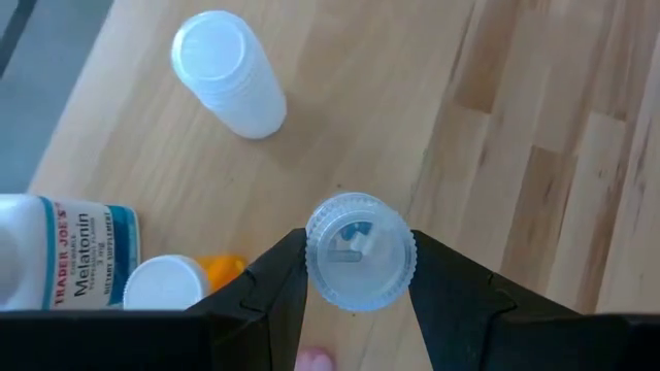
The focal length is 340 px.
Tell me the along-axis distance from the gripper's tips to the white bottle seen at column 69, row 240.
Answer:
1.3 cm.
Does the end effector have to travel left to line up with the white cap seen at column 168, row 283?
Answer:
Yes.
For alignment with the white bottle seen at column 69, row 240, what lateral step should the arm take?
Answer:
Left: 10.8 cm.
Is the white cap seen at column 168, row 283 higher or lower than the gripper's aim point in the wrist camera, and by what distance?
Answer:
Down: 1.0 cm.
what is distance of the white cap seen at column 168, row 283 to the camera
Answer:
10.6 cm.
